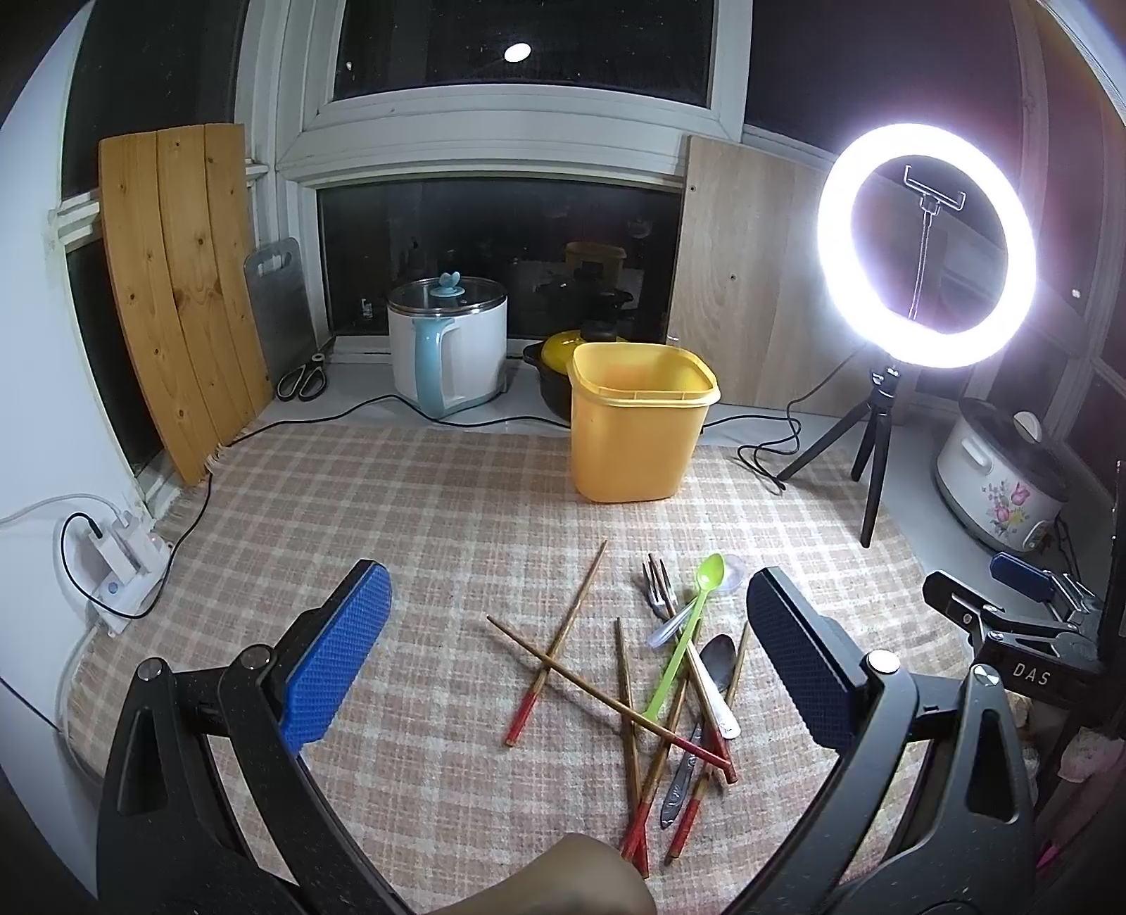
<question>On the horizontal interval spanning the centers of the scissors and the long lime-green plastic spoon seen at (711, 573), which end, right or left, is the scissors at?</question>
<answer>Left</answer>
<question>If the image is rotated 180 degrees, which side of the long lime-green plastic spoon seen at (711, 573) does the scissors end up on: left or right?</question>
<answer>Right</answer>
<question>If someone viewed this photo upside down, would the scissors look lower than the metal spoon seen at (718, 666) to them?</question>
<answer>Yes</answer>
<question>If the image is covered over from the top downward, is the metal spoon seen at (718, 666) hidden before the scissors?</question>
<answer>No</answer>
